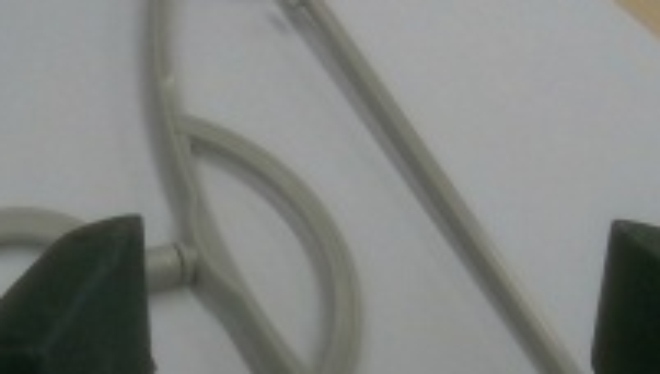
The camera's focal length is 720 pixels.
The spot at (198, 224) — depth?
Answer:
about 9 inches
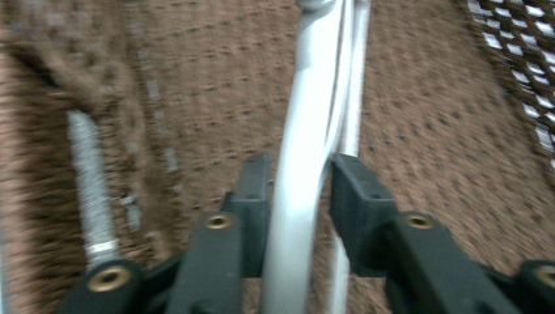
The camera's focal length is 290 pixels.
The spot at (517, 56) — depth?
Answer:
about 8 inches
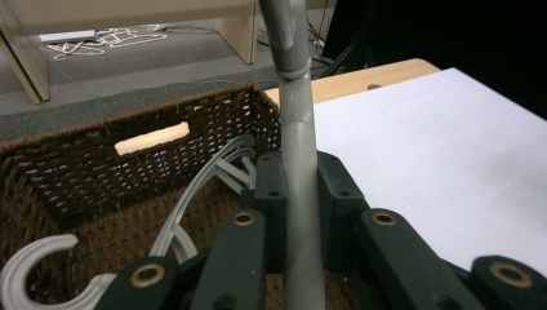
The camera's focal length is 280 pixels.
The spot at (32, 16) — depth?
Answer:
about 48 inches
